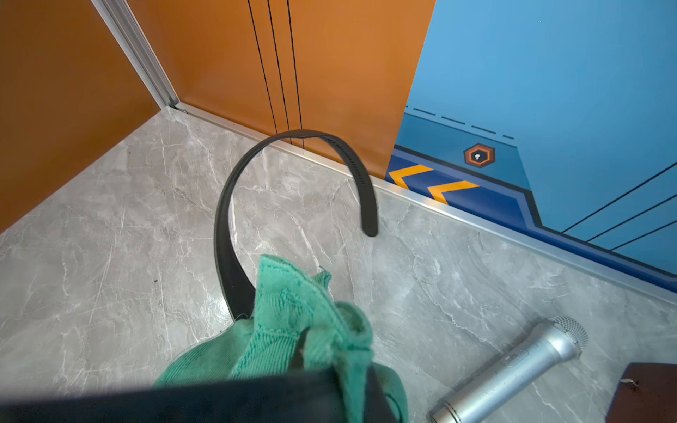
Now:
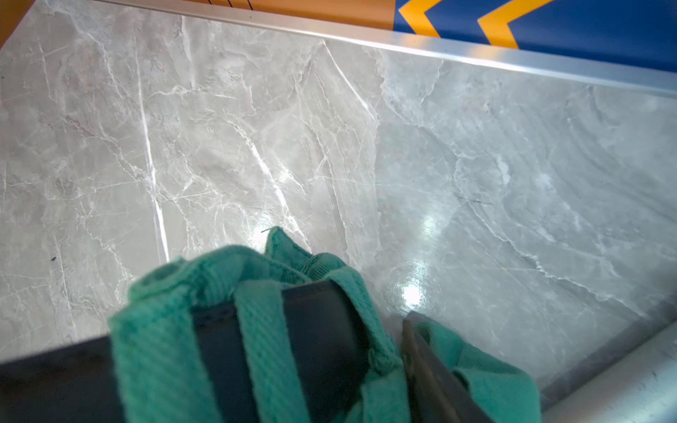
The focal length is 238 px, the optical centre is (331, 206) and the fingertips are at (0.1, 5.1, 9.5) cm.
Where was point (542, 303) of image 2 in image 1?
[454, 340]
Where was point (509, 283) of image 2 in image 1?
[438, 328]
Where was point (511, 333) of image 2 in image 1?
[439, 355]
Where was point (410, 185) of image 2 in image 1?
[390, 267]
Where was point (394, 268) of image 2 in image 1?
[379, 313]
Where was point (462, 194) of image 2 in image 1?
[416, 277]
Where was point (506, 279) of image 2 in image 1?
[437, 326]
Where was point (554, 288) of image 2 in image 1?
[460, 333]
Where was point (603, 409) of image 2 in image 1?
[476, 391]
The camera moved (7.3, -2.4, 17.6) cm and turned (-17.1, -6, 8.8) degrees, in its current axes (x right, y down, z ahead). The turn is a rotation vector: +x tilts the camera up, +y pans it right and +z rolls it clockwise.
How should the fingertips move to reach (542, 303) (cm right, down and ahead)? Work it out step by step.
Match in image 1: (454, 340)
Lens distortion: small, but non-square pixels can throw off triangulation
Depth by eye ~ 17.9 cm
Right of the camera ~ 16.0 cm
Down from the camera ~ 6.9 cm
From the fingertips = (right, down, depth) - fingertips = (16.0, 6.9, 17.9) - (0.1, 5.1, 9.5) = (15.9, 1.8, 8.4) cm
Between the fingers? no
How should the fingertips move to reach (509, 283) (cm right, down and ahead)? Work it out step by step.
Match in image 1: (438, 328)
Lens distortion: small, but non-square pixels can throw off triangulation
Depth by eye ~ 18.5 cm
Right of the camera ~ 13.9 cm
Down from the camera ~ 5.6 cm
From the fingertips = (right, down, depth) - fingertips = (13.9, 5.6, 18.5) - (0.1, 5.1, 9.5) = (13.8, 0.5, 9.0) cm
Between the fingers? no
